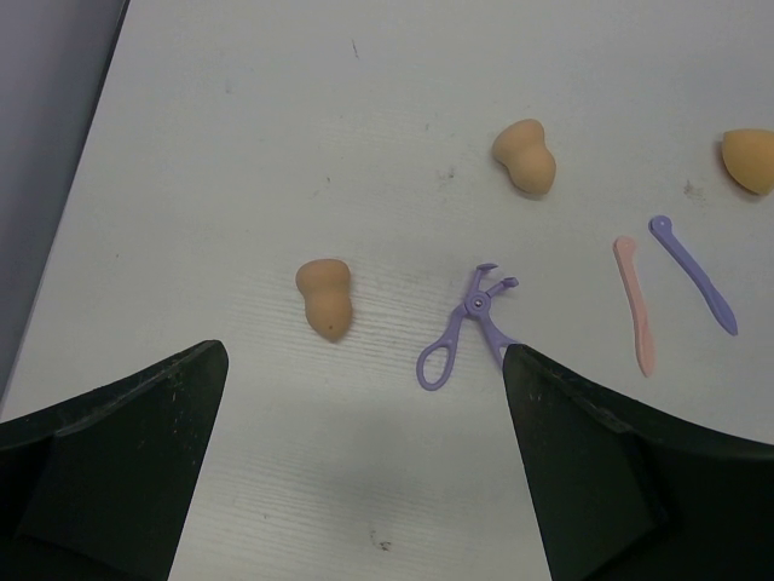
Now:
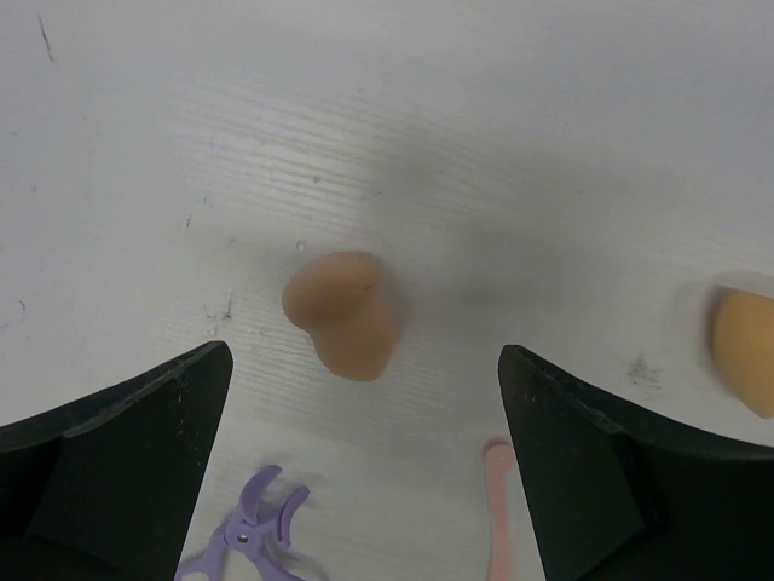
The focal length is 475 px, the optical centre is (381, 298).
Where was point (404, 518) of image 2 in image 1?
[574, 297]
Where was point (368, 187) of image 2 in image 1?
[522, 103]
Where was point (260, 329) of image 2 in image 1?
[471, 181]
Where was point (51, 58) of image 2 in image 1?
[357, 57]
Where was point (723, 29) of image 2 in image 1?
[675, 28]
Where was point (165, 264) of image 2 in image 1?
[415, 149]
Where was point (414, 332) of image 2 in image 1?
[559, 175]
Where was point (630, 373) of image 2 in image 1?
[685, 192]
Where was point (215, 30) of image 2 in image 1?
[439, 41]
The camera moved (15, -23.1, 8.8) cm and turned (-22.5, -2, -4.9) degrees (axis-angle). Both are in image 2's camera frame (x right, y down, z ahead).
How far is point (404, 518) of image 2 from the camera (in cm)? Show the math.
Match in image 1: (574, 297)
Lens distortion: small
Without the rotation = (574, 297) rotated by (22.5, 2, 4.9) degrees = (617, 118)
Shift in y = 118 − 518 = -400 px
Pixels from centre = 118 − 298 = -180 px
Depth = (focal length × move down − pixels from centre × move ahead) ÷ shift = (475 × (-23.1) − (-180) × 8.8) ÷ (-400) = (-10972.5 − (-1584)) ÷ (-400) = -9388.5 ÷ (-400) = 23.5 cm
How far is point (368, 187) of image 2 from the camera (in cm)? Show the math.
Match in image 1: (522, 103)
Lens distortion: small
Without the rotation = (522, 103) rotated by (22.5, 2, 4.9) degrees = (617, -159)
Shift in y = -159 − 187 = -346 px
Pixels from centre = -159 − 298 = -457 px
Depth = (focal length × move down − pixels from centre × move ahead) ÷ shift = (475 × (-23.1) − (-457) × 8.8) ÷ (-346) = (-10972.5 − (-4021.6)) ÷ (-346) = -6950.9 ÷ (-346) = 20.1 cm
